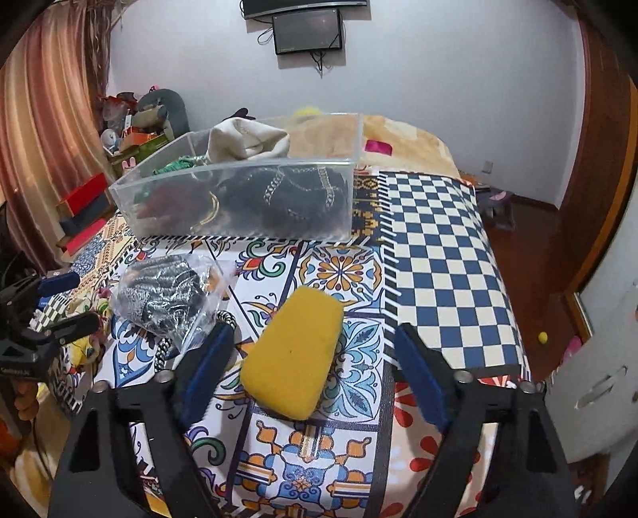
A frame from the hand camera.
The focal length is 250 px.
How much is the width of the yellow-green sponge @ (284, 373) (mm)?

34mm

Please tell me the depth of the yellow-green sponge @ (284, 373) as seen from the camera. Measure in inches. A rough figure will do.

4in.

